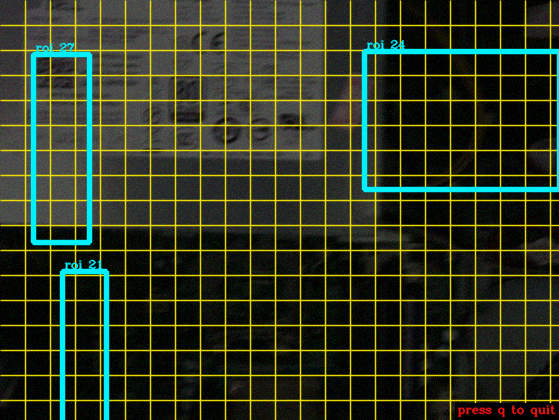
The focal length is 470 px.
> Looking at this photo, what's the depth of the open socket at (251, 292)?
About 263 mm from the camera.
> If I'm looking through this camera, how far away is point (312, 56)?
It's about 124 mm away.
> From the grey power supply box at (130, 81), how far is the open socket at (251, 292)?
About 166 mm apart.
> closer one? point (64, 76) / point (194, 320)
Point (64, 76).
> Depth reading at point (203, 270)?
260 mm, roughly.
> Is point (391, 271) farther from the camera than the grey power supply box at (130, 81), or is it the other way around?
Point (391, 271) is deeper.
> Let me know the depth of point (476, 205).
Depth: 282 mm.
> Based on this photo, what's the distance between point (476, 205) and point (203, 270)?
About 163 mm apart.
